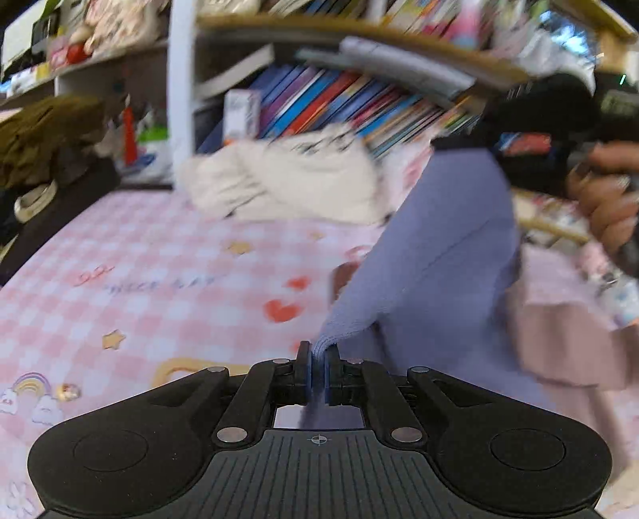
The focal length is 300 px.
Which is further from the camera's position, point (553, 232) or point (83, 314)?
point (553, 232)

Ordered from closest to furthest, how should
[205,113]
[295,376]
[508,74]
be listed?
1. [295,376]
2. [508,74]
3. [205,113]

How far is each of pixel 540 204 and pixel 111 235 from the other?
0.840 metres

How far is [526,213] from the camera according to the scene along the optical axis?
51.3 centimetres

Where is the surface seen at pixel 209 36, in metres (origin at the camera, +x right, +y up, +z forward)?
(-0.209, 0.449, 0.397)

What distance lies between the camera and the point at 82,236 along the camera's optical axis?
0.368 m

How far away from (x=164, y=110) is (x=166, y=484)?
2.562 feet

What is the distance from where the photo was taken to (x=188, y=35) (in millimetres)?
333

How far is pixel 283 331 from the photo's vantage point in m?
0.275

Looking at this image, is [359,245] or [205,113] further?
[205,113]

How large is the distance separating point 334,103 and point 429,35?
0.717ft

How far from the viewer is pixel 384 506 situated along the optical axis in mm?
39

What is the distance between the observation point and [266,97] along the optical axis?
18.92 inches

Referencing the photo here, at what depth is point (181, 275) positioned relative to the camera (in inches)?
12.79

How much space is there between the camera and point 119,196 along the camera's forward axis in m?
0.487

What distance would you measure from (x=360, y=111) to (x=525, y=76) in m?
0.322

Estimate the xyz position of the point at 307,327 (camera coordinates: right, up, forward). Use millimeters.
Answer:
(-13, -50, 283)

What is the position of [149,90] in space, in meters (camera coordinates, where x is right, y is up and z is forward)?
(-0.472, 0.510, 0.604)

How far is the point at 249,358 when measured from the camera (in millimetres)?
247

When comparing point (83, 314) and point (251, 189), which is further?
point (251, 189)

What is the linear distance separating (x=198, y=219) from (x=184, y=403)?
414 millimetres

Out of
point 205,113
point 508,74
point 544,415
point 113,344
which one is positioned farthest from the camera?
point 205,113

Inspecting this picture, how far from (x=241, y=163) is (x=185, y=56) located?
222 millimetres
